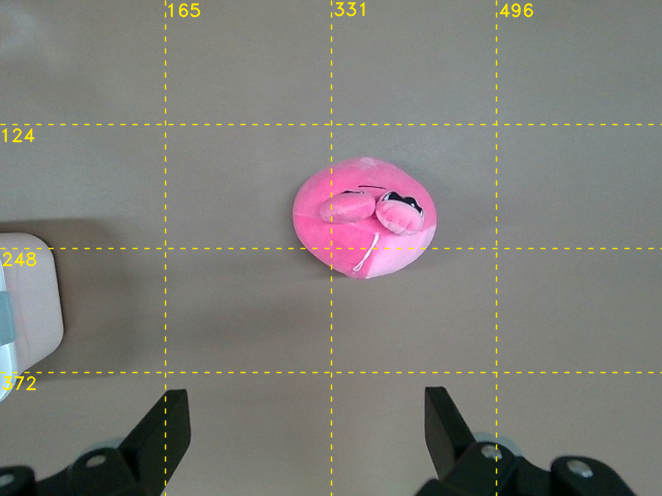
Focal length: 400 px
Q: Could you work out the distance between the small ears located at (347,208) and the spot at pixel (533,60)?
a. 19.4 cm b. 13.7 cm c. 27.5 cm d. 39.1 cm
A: d.
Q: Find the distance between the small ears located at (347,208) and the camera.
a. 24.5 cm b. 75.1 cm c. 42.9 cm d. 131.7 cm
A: c.
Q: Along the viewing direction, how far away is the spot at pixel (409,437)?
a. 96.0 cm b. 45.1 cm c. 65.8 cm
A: c.
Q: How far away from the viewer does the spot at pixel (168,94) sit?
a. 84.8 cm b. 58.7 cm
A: b.
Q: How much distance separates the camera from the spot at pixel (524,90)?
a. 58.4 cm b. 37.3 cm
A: a.
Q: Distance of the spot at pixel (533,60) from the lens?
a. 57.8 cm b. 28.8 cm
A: a.
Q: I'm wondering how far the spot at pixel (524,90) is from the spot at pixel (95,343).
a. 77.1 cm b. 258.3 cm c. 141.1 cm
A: a.
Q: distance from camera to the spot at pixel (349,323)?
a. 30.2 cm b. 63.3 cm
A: b.
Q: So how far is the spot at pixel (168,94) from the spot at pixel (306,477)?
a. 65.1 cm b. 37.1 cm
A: a.
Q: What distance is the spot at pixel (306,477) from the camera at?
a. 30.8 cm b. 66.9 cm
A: b.
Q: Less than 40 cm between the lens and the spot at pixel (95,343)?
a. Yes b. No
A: b.
